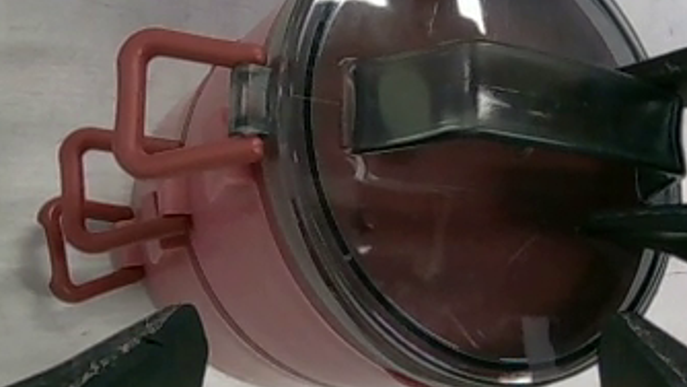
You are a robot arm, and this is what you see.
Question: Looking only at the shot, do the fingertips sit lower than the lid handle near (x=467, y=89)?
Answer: Yes

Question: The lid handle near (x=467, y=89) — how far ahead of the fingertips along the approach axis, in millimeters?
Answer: 64 millimeters

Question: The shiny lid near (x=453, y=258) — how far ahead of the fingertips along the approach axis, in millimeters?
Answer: 52 millimeters

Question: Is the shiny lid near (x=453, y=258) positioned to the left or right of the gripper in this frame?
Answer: Right

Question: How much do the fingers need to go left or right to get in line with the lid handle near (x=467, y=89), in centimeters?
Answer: Right by 1.4 centimeters

